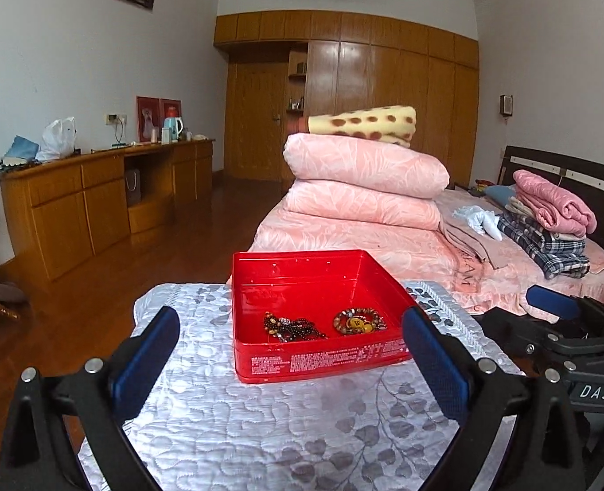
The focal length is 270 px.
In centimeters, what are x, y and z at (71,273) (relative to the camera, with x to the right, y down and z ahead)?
(-133.2, 18.1, 115.4)

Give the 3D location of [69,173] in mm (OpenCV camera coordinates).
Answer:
(-1243, -372, 1029)

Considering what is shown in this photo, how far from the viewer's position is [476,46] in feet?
7.815

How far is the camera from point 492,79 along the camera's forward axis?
2280 mm

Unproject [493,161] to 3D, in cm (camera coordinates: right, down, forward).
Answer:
(225.6, -95.3, 249.7)

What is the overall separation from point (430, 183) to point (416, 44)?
3.018m

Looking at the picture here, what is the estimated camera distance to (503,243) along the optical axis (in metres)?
0.970

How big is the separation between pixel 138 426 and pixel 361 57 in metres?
3.746

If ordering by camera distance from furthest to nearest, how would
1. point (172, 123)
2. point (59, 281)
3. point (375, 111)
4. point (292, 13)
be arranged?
point (292, 13), point (172, 123), point (59, 281), point (375, 111)

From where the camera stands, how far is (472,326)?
0.403m

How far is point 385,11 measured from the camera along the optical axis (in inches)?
96.99

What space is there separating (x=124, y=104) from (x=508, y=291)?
112.94 inches

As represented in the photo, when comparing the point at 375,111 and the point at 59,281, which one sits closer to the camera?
the point at 375,111

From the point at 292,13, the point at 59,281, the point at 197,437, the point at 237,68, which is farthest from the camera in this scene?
the point at 237,68

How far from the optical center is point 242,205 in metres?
2.710

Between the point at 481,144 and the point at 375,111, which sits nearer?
the point at 375,111

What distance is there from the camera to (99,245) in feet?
4.427

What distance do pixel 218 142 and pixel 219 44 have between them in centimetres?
154.7

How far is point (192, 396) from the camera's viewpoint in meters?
0.259

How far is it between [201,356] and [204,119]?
3.650 meters

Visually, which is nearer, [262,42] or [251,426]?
[251,426]

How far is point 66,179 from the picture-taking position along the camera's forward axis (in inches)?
39.96

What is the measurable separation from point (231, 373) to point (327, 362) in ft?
0.385
